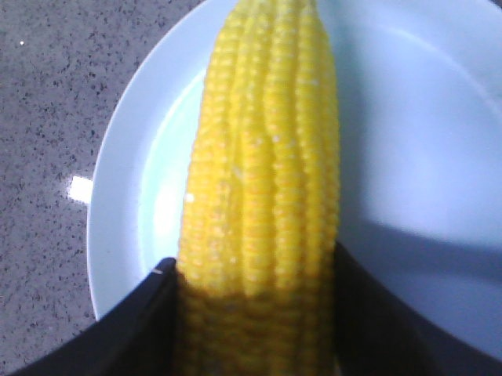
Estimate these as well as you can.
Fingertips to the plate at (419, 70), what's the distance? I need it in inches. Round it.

approximately 3 inches

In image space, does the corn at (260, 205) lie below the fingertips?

no

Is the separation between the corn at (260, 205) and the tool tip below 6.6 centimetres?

yes

